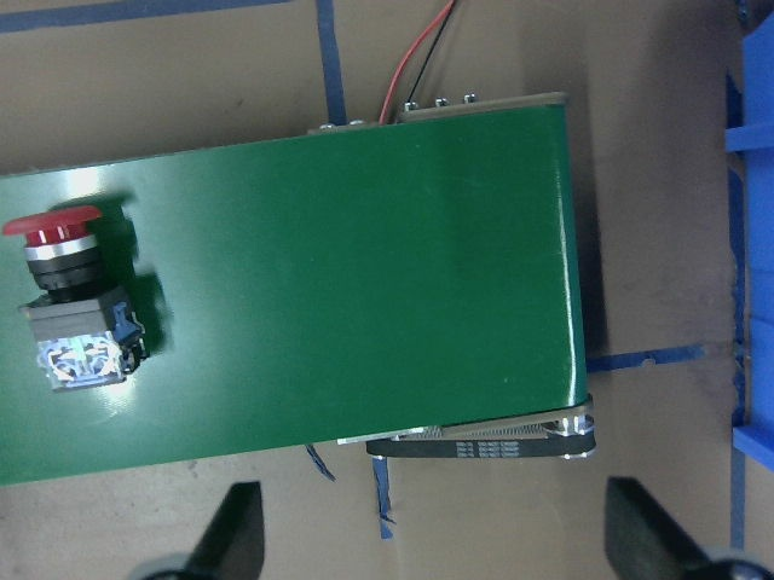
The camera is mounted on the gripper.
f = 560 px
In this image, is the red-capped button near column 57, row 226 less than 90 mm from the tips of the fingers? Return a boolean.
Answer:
false
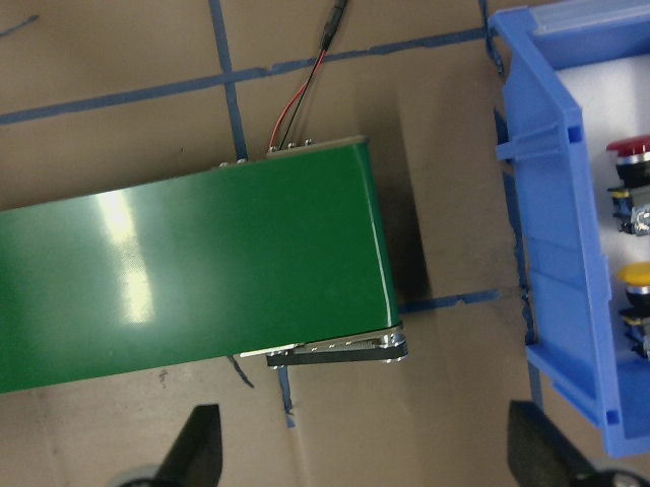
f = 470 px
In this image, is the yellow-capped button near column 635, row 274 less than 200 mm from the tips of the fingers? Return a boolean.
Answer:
false
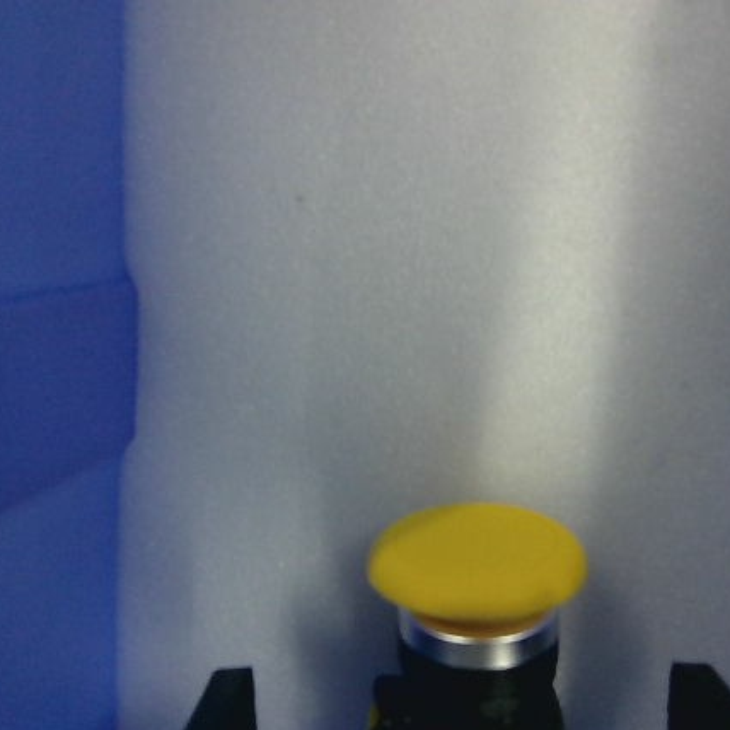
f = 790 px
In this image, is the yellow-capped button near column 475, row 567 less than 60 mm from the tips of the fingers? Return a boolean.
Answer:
true
